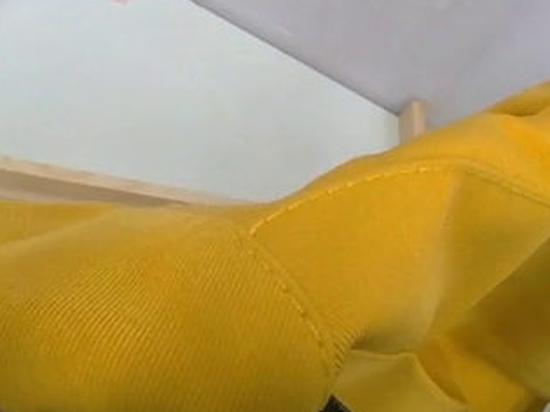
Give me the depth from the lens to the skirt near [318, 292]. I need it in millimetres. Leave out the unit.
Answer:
98
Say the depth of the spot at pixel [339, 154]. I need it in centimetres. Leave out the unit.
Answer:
58
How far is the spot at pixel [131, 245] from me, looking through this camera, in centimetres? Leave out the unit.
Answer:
10
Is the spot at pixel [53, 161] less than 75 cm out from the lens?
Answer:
yes
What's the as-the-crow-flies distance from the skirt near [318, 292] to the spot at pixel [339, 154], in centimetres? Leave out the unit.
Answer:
49
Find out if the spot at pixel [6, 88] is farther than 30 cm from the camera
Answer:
yes
